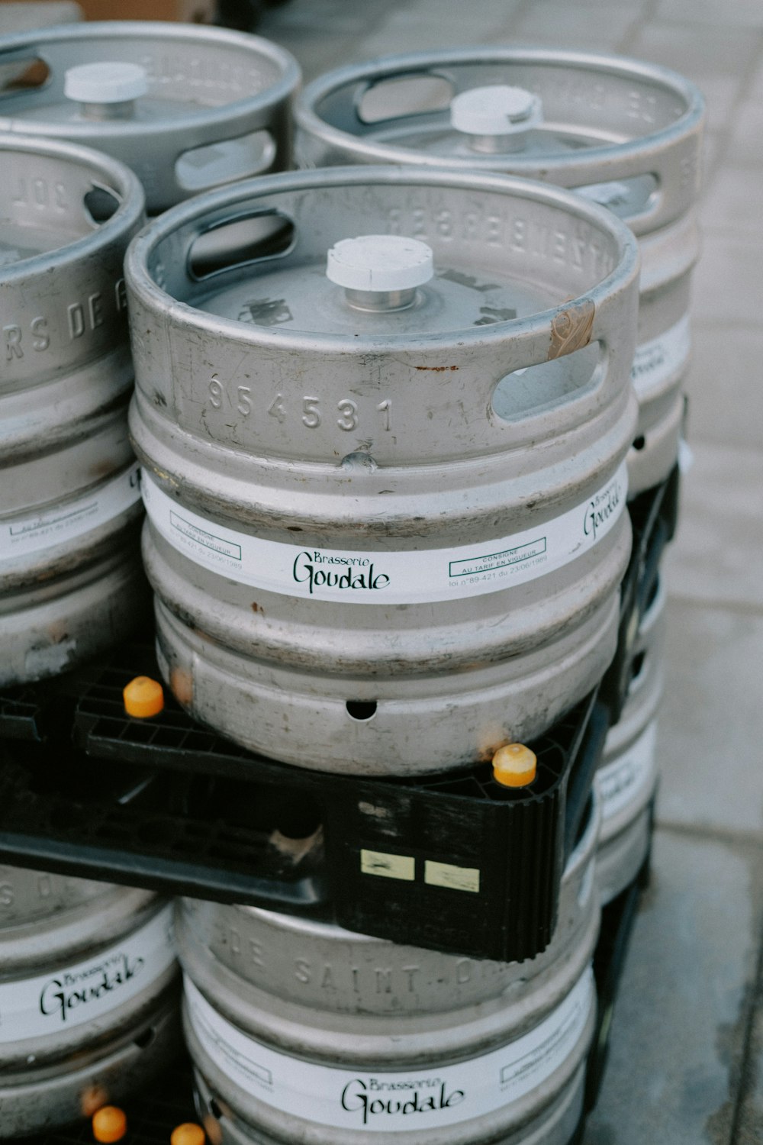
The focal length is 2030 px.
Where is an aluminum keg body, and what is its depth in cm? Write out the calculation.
Position in the image: (382, 466)
Endpoints: (355, 769), (410, 169)
Size in pixels = sqrt((410 - 355)^2 + (769 - 169)^2) = 603 px
True size ≈ 46.6 cm
Depth = focal length * true size / size in pixels = 2030 * 46.6 / 603 = 156.9 cm
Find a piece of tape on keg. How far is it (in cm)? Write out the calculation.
Position in the image: (389, 566)
Endpoints: (176, 549), (605, 535)
Size in pixels = sqrt((605 - 176)^2 + (549 - 535)^2) = 429 px
True size ≈ 32.9 cm
Depth = focal length * true size / size in pixels = 2030 * 32.9 / 429 = 155.7 cm
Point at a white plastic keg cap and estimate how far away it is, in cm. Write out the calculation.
Position in the image: (380, 262)
Endpoints: (327, 263), (433, 262)
Size in pixels = sqrt((433 - 327)^2 + (263 - 262)^2) = 106 px
True size ≈ 8.3 cm
Depth = focal length * true size / size in pixels = 2030 * 8.3 / 106 = 159.0 cm
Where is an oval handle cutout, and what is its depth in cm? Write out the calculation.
Position in the image: (548, 384)
Endpoints: (493, 409), (602, 359)
Size in pixels = sqrt((602 - 493)^2 + (409 - 359)^2) = 120 px
True size ≈ 9.7 cm
Depth = focal length * true size / size in pixels = 2030 * 9.7 / 120 = 164.1 cm
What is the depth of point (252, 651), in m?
1.599
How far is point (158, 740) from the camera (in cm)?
170.4
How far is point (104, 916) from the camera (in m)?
1.967
